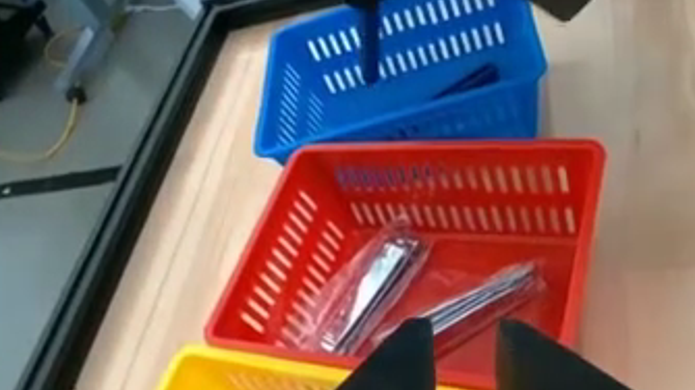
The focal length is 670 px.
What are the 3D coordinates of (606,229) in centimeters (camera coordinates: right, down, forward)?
(12.2, 1.6, 30.6)

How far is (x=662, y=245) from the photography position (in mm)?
288

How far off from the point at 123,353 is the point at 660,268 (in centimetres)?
28.3

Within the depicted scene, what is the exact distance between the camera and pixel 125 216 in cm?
43.6

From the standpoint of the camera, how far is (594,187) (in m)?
0.256

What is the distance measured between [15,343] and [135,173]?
1.528 metres

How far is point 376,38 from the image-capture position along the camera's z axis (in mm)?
383

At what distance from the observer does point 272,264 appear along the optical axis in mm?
316

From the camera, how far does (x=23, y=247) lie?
201.7cm

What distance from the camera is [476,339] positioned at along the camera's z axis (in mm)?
292

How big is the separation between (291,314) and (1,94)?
281.3 cm

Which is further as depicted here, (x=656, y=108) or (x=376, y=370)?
(x=656, y=108)

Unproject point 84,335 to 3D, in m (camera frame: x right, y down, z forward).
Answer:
(-0.148, 0.080, 0.389)

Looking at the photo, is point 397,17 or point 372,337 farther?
point 397,17

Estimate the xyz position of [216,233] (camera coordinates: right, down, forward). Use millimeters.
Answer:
(-78, 24, 412)

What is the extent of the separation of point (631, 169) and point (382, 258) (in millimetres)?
131

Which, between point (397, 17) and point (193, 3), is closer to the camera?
point (397, 17)

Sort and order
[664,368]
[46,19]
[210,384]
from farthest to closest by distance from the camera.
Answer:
[46,19]
[210,384]
[664,368]

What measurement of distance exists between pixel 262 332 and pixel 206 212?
0.142m

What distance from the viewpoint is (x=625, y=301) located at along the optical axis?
27.8 centimetres

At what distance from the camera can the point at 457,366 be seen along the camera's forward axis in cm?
28.8

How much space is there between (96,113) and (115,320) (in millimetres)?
2146

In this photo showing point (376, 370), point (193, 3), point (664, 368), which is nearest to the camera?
point (376, 370)
